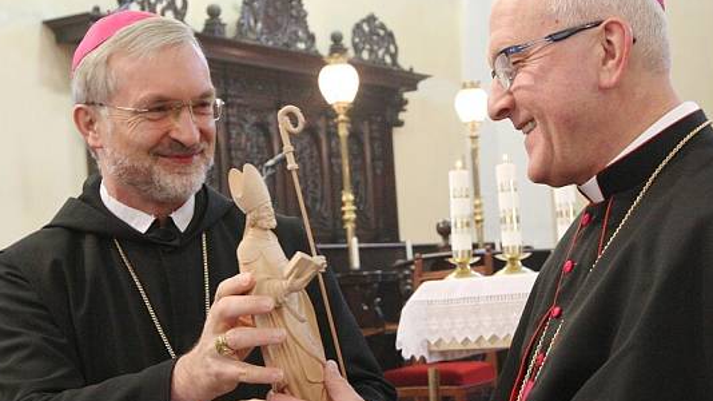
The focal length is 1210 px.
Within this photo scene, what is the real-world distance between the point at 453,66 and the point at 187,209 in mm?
10890

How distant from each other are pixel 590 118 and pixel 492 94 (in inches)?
9.9

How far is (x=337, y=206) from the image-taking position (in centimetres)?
1153

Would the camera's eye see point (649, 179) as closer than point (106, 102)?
Yes

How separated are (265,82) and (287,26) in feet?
1.99

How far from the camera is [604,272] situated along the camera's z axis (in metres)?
2.43

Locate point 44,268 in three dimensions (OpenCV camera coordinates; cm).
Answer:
(-80, 17, 313)

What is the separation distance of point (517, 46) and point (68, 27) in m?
6.91

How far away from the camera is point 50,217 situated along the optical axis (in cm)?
896

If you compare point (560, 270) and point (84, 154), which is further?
point (84, 154)

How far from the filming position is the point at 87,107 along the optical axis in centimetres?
325

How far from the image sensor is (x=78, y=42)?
29.4 ft

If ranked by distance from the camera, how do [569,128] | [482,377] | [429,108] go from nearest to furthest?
1. [569,128]
2. [482,377]
3. [429,108]

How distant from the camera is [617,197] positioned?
2.62 metres

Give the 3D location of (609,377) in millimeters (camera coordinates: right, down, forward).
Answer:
(466, 326, 2226)

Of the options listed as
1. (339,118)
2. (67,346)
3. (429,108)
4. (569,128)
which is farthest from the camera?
(429,108)

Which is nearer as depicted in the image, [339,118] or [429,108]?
[339,118]

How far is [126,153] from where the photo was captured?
10.3 feet

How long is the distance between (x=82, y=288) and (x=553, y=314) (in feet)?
4.12

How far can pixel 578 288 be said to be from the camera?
2.64 meters

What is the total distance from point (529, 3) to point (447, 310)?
13.2 feet

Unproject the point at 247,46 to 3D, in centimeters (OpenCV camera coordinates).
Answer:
(-93, -131, 1036)

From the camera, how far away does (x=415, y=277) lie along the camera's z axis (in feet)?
27.3
